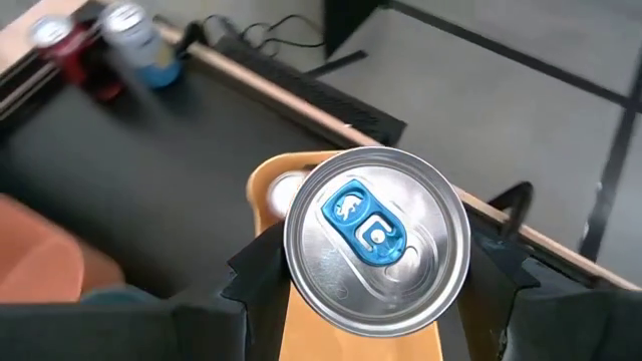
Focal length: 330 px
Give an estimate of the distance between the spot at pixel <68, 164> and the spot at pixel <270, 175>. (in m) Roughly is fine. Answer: About 0.35 m
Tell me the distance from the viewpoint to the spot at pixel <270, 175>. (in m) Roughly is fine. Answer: About 0.39 m
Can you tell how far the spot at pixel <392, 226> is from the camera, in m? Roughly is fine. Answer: About 0.09 m
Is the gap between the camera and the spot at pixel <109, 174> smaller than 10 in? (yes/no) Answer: No
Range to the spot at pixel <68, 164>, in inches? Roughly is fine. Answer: About 20 in
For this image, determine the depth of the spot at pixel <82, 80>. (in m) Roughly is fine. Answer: About 0.49 m
